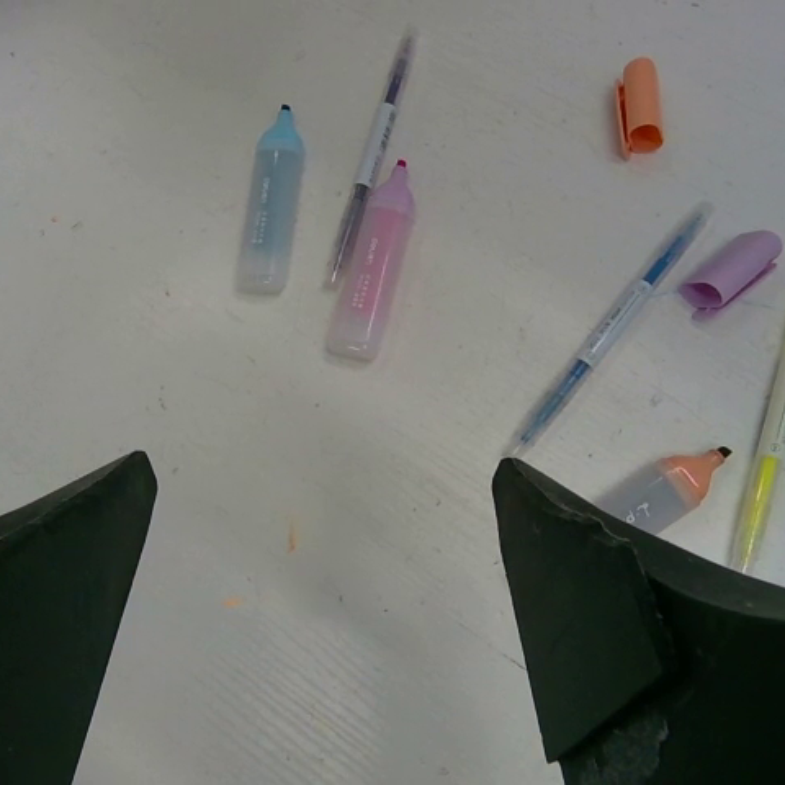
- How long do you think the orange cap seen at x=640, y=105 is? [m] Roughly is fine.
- 0.04 m
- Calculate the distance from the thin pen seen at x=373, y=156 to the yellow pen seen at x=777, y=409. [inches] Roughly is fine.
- 9 in
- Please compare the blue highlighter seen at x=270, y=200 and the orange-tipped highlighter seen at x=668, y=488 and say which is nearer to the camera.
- the orange-tipped highlighter
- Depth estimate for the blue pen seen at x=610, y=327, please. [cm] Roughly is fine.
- 29 cm
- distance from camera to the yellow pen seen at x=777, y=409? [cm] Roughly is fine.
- 27 cm
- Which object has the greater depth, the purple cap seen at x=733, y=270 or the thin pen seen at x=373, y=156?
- the thin pen
